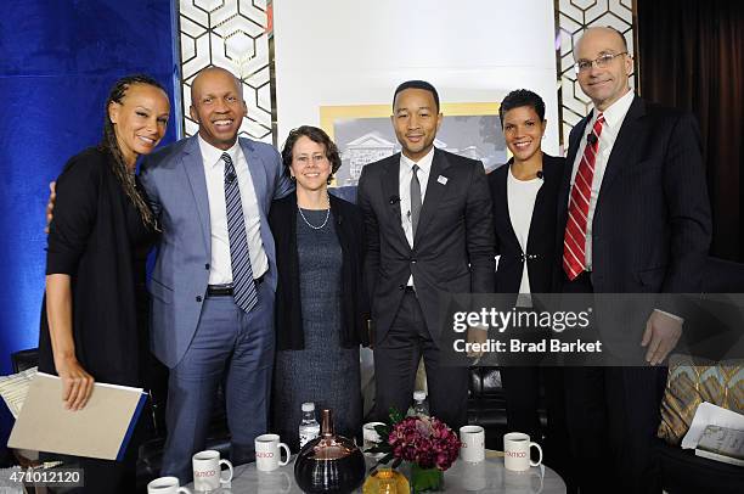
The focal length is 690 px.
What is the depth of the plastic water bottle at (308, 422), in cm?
242.2
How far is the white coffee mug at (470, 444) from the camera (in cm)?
226.2
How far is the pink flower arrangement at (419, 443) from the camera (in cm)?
192.2
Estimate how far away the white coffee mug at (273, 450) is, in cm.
223.8
